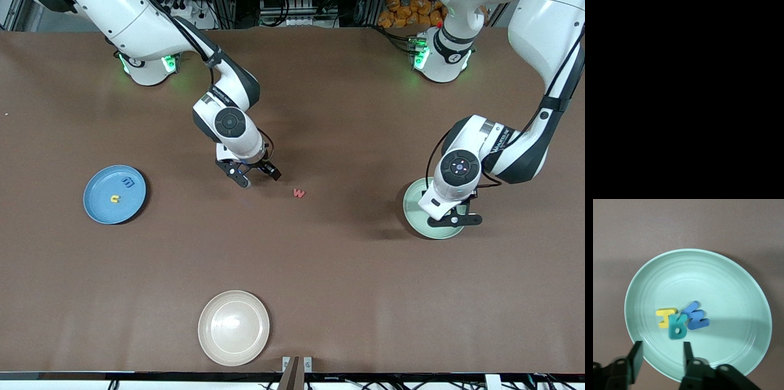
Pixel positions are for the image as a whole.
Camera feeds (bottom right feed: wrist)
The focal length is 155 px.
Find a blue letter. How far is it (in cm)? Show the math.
Pixel: (695, 316)
Opposite edges: (688, 306), (700, 327)
Apparent size = sqrt((700 - 688)^2 + (327 - 306)^2) = 24 px
True size: about 3.6 cm
Distance from the camera = focal length * true size / apparent size = 155 * 3.6 / 24 = 23.2 cm
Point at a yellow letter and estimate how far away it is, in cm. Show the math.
Pixel: (665, 317)
Opposite edges: (666, 308), (667, 328)
Apparent size = sqrt((667 - 666)^2 + (328 - 308)^2) = 20 px
True size: about 3.1 cm
Distance from the camera = focal length * true size / apparent size = 155 * 3.1 / 20 = 24.0 cm
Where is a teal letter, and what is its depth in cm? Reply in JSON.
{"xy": [677, 328], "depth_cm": 23.6}
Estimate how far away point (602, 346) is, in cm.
31.9
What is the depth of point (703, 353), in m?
0.235
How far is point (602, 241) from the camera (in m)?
0.251
